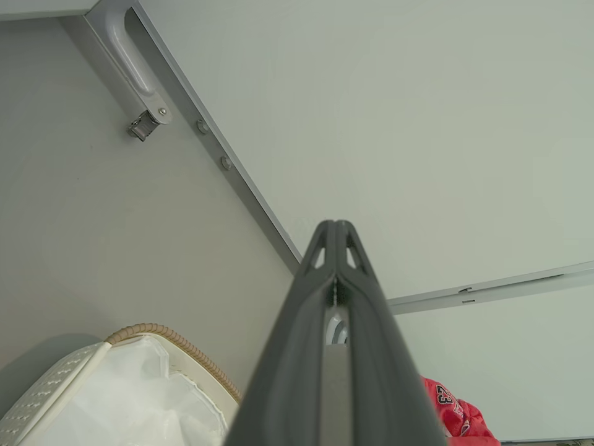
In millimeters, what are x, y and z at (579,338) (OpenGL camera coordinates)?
(786, -321, -740)

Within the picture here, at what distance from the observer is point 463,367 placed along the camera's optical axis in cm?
93.1

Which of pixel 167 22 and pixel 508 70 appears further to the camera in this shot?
pixel 167 22

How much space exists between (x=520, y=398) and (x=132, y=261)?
4.084 ft

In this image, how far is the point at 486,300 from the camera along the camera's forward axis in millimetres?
767

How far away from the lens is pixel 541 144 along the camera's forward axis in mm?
528

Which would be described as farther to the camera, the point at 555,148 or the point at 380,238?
the point at 380,238

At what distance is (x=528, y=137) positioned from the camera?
1.736 ft

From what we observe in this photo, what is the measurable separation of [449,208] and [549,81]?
29.5cm

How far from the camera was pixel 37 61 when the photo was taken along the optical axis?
0.403 m

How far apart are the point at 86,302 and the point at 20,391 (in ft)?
0.374

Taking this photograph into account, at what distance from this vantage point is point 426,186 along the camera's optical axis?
0.652 m

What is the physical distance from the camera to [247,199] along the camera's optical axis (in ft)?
2.507

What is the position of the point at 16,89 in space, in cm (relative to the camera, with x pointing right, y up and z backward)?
(-32.7, 15.6, -37.5)

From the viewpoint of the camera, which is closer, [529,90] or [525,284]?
[529,90]

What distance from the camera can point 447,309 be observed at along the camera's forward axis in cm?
82.1

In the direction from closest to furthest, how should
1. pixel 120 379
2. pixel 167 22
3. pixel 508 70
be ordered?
1. pixel 120 379
2. pixel 508 70
3. pixel 167 22

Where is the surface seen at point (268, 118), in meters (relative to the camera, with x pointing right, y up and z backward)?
(-0.057, 0.221, -0.665)

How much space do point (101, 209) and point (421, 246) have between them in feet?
2.179

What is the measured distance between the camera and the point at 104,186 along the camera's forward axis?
0.452 metres

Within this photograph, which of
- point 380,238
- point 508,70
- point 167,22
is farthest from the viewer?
point 380,238

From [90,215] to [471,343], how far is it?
99.5 cm

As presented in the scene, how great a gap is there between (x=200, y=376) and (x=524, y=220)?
70.3 centimetres
